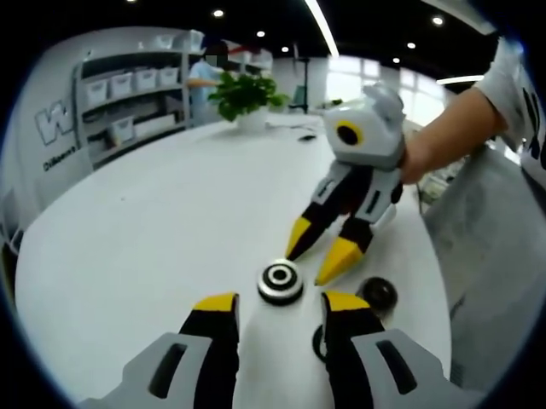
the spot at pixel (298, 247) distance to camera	18 cm
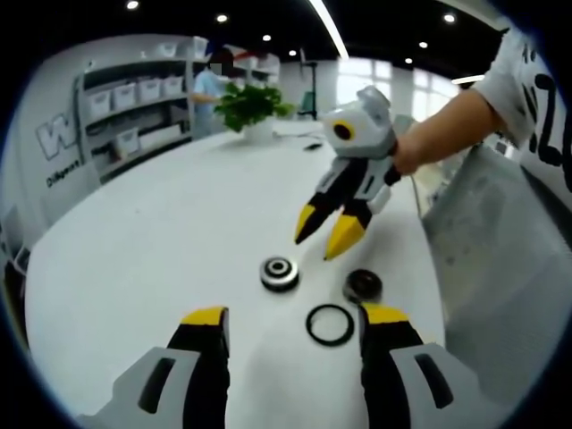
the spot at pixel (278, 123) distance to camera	145 cm
